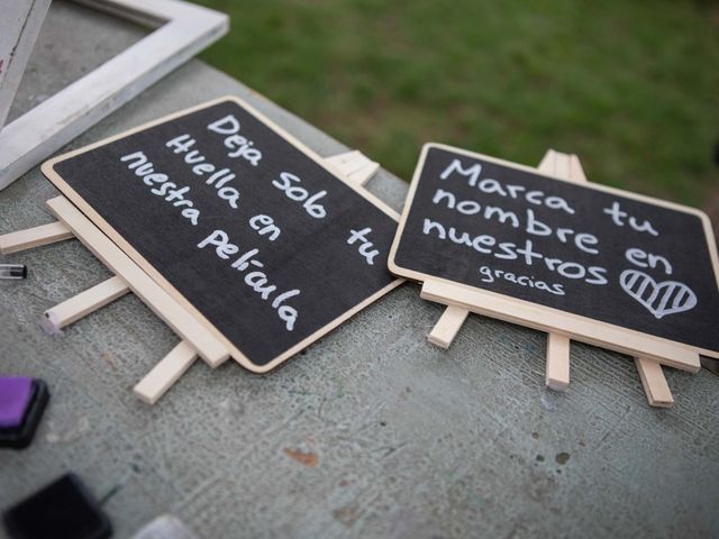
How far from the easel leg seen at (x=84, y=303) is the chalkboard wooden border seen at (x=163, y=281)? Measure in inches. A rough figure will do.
2 inches.
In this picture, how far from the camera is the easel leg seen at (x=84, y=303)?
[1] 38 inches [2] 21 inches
[2] 21 inches
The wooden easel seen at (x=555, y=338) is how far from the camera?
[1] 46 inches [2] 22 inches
[2] 22 inches
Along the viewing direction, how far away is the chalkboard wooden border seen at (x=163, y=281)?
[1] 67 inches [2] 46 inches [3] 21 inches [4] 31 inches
[3] 21 inches
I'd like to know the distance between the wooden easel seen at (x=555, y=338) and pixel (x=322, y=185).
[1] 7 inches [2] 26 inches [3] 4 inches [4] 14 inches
[1] 7 inches
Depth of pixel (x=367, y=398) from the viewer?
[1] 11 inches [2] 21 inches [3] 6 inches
[2] 21 inches
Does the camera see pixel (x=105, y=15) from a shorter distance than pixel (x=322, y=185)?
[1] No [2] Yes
[1] No
